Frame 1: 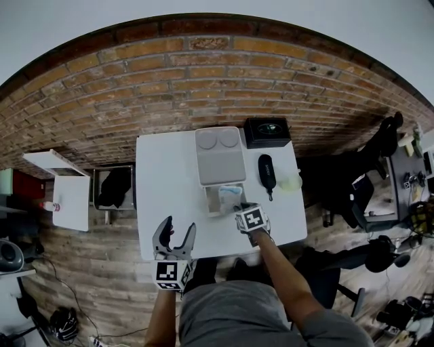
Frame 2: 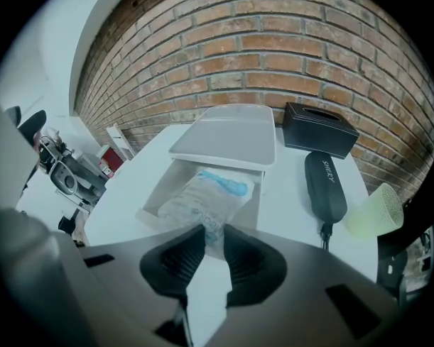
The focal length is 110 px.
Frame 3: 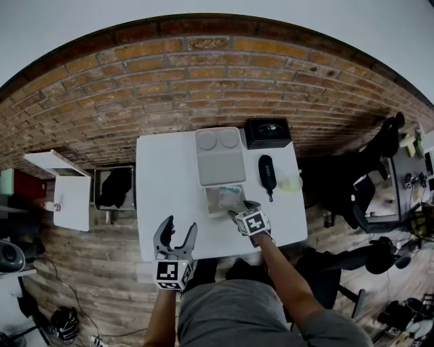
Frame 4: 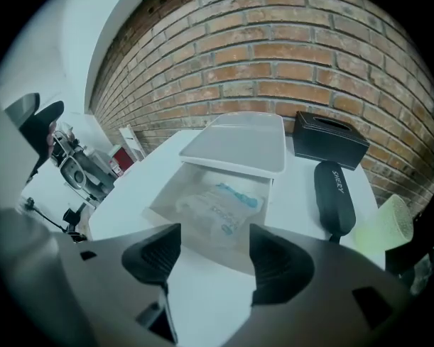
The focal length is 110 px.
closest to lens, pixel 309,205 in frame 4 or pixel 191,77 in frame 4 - Pixel 309,205 in frame 4
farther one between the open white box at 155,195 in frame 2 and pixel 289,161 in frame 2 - Pixel 289,161 in frame 2
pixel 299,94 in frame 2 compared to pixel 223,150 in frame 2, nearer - Pixel 223,150 in frame 2
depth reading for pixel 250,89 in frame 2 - 283 millimeters
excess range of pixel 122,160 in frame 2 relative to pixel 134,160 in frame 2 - 1017 millimeters
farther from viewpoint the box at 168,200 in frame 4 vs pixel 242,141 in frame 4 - Pixel 242,141 in frame 4
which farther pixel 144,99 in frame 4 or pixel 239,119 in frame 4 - Pixel 144,99 in frame 4
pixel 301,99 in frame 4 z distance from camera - 235 millimeters
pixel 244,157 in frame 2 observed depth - 155 millimeters
